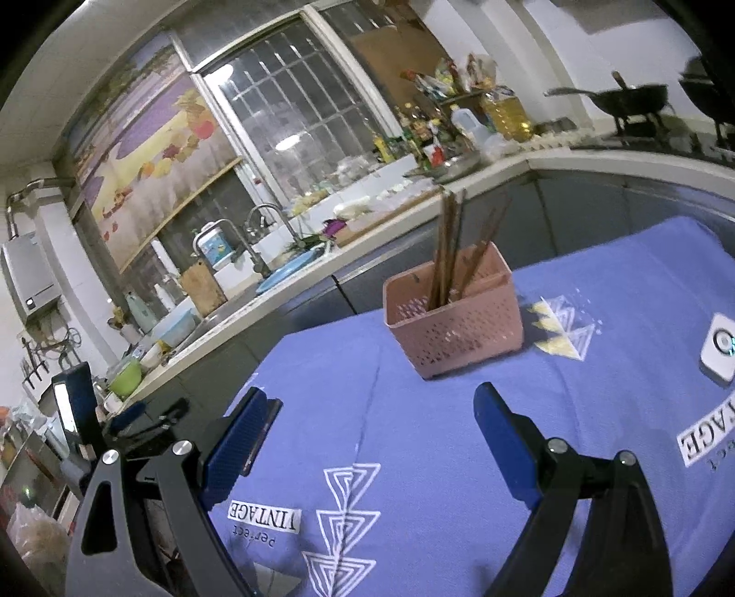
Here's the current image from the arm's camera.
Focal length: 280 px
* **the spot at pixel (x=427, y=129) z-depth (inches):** 44
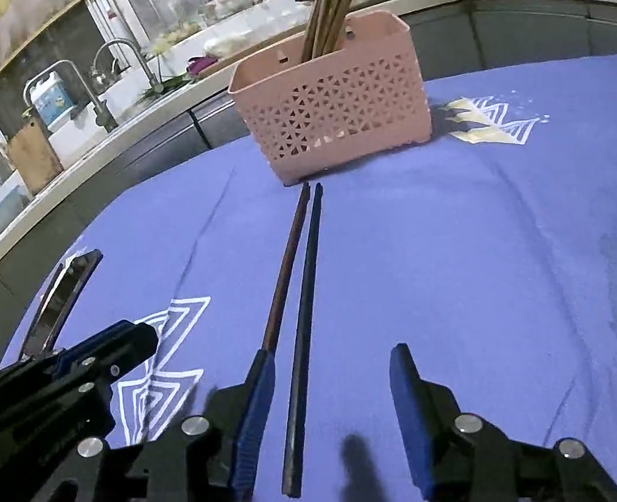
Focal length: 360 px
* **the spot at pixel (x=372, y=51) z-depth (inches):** 10
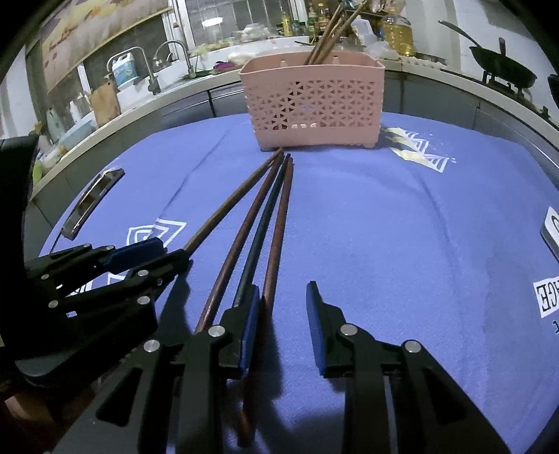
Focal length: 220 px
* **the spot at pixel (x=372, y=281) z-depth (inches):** 5
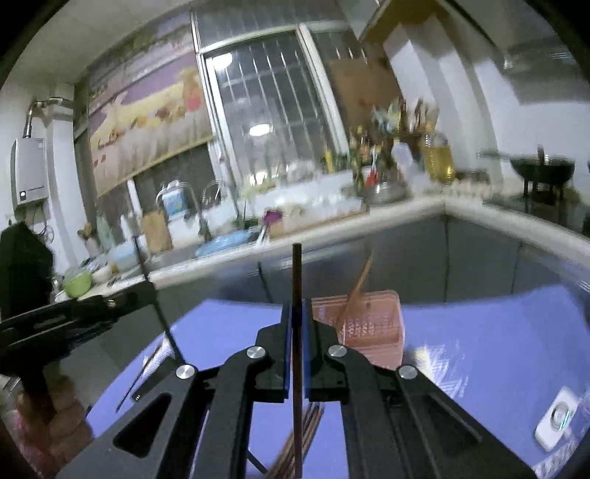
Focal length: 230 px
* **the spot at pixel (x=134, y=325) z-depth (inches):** 31
